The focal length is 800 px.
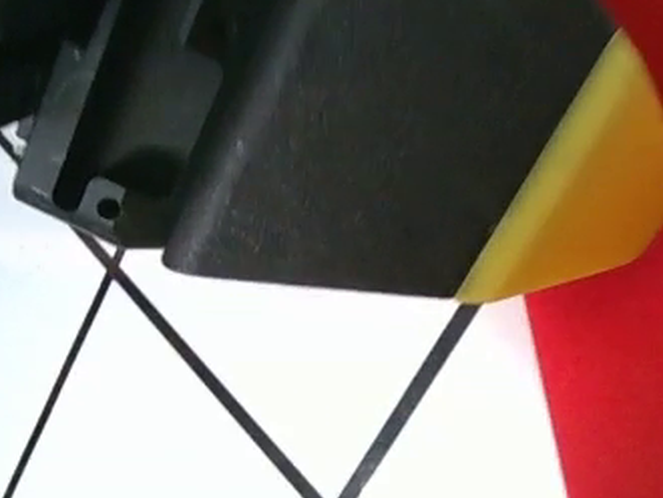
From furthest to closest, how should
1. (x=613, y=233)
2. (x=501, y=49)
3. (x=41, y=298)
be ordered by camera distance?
1. (x=41, y=298)
2. (x=613, y=233)
3. (x=501, y=49)

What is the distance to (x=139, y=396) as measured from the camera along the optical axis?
0.688ft

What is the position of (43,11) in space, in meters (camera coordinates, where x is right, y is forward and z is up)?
(-0.028, 0.079, 0.023)

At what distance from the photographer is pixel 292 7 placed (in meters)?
0.083

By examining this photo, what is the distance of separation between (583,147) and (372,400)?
86 mm

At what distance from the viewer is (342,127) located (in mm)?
87

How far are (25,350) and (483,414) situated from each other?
0.161m

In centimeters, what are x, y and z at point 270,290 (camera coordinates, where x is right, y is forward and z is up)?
(-1.4, 18.4, -1.0)

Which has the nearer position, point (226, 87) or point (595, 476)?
point (226, 87)

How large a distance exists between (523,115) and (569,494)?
75 mm

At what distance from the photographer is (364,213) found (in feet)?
0.299

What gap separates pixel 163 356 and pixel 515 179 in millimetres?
136

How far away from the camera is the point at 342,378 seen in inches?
6.60

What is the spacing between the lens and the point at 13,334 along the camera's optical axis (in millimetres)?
254

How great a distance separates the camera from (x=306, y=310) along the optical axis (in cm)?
17.6

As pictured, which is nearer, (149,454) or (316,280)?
(316,280)

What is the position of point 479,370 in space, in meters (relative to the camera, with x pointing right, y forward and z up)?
(0.028, 0.147, -0.023)

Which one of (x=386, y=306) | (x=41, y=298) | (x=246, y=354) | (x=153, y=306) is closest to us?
(x=386, y=306)

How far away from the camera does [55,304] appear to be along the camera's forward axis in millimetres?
241

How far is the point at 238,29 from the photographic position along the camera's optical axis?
0.092 metres

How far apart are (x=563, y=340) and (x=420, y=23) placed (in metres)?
0.074

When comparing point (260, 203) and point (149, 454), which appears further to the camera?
point (149, 454)
